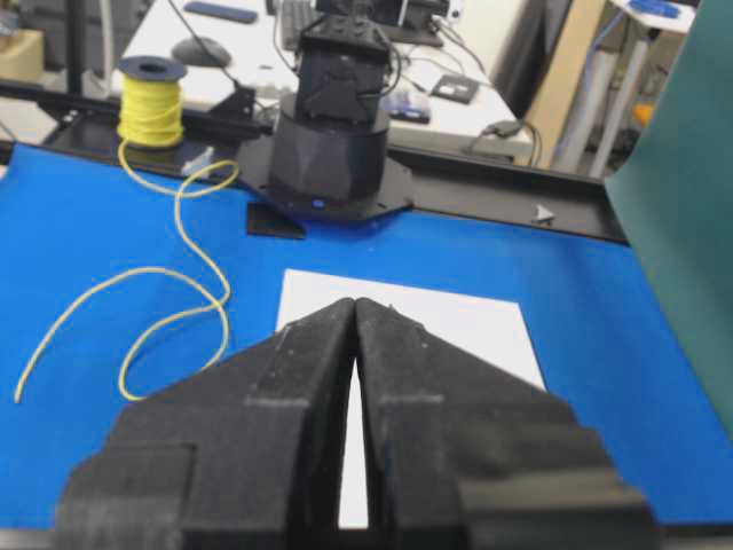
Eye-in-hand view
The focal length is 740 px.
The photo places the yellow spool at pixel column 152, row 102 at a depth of 80.3 centimeters.
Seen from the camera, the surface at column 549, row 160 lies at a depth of 254.7 centimeters.
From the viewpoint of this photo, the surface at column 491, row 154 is 112.6 centimeters away.
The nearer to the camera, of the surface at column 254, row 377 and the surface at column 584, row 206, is the surface at column 254, row 377.
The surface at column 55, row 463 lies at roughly 44.8 centimeters from the camera.
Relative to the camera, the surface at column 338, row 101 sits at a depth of 66.7 centimeters.
